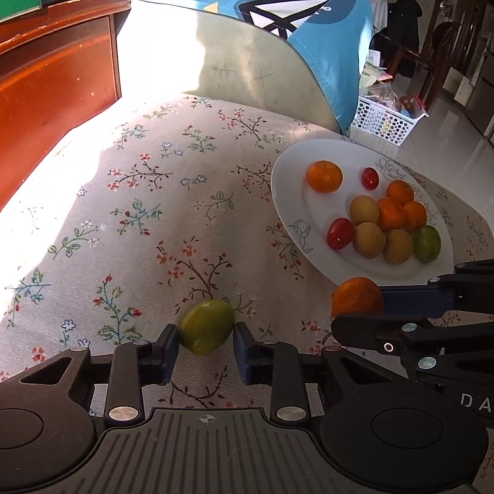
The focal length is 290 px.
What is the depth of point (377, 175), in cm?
24.9
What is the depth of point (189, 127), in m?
0.301
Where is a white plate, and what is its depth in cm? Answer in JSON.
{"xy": [306, 211], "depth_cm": 22.8}
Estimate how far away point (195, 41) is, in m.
0.278
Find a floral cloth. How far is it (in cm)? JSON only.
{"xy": [149, 215], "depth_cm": 23.0}
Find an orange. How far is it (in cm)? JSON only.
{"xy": [323, 175], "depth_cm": 23.3}
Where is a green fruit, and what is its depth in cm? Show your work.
Pixel: (206, 325)
Edge pixels: (188, 349), (225, 302)
Span in pixels = √((225 − 188)² + (349 − 302)²) = 60 px
Physical span ≈ 3.3 cm
Distance = focal length × physical span ÷ span in pixels = 290 × 3.3 ÷ 60 = 15.9 cm
